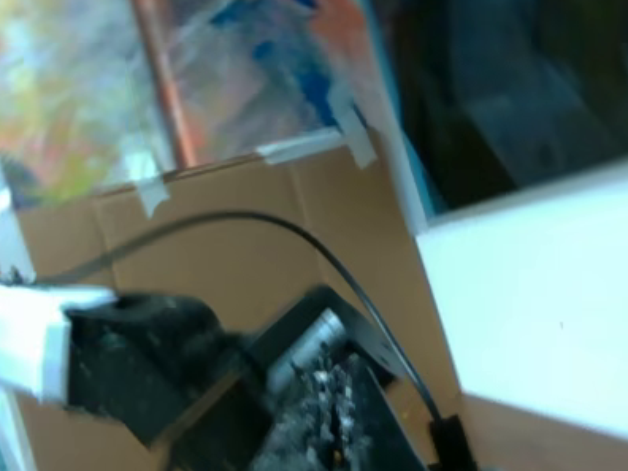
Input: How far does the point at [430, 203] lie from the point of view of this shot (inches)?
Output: Close to 45.2 in.
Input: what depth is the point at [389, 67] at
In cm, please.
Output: About 117.1 cm from the camera.
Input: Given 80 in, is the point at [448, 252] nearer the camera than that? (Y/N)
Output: Y
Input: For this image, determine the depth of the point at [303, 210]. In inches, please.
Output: The point at [303, 210] sits about 42.2 in away.
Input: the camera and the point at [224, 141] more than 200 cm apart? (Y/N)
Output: N
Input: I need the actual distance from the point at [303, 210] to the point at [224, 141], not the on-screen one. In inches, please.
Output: 8.4 in
